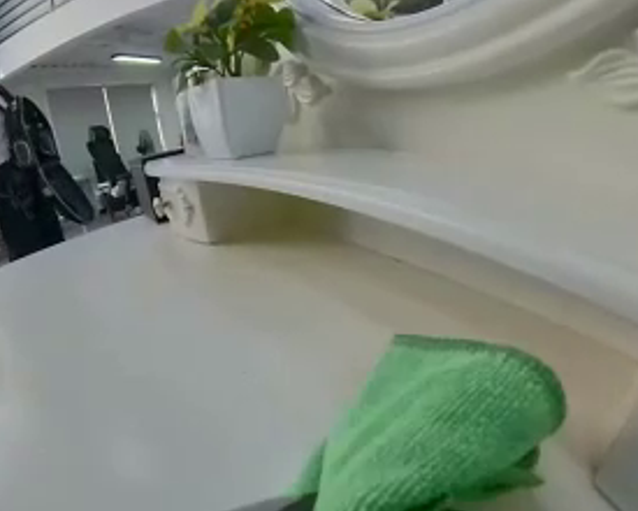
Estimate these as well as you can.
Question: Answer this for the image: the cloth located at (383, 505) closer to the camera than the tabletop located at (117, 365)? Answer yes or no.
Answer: yes

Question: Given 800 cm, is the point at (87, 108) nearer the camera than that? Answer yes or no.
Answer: yes

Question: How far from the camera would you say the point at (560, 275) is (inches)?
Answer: 3

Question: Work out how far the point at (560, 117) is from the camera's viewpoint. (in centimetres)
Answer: 17

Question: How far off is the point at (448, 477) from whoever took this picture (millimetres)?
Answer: 62

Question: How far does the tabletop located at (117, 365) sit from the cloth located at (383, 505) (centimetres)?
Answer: 19

